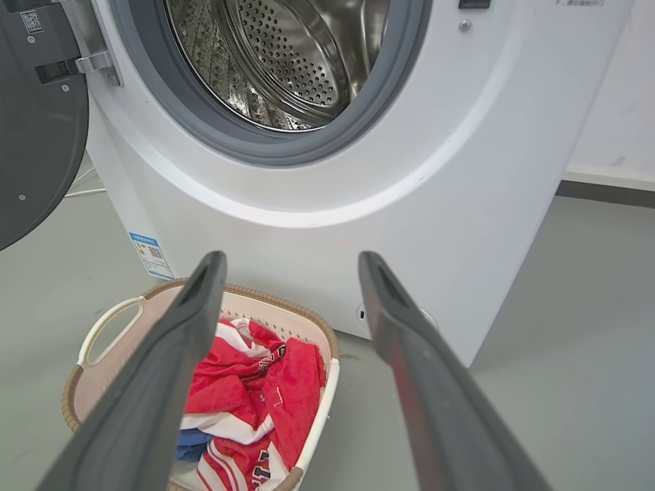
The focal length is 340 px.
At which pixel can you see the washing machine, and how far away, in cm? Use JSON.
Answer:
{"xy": [398, 204], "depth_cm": 37.6}

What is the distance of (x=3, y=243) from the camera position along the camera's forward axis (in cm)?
39.8

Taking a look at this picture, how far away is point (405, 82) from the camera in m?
0.318

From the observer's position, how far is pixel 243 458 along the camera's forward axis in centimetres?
40.2

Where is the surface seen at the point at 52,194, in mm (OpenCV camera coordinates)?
(-368, -69, 406)

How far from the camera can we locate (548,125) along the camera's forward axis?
287 mm

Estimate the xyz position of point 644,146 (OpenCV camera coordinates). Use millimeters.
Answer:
(696, -217, 795)

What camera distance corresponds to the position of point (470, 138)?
31.1 centimetres

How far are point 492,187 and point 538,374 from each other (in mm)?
373

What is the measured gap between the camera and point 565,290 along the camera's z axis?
0.681m

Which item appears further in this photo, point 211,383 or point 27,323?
point 27,323

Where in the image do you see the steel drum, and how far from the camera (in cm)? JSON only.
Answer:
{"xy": [289, 62], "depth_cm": 69.6}

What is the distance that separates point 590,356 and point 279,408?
19.81 inches

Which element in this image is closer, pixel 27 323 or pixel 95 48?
pixel 95 48

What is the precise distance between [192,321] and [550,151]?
325 mm

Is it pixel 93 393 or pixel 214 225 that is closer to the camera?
pixel 93 393

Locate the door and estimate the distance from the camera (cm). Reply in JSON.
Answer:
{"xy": [29, 170], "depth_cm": 37.5}

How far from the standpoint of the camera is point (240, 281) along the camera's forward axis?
56.5 centimetres

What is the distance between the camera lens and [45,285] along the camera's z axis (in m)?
0.696

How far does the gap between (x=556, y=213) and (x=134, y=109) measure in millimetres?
918
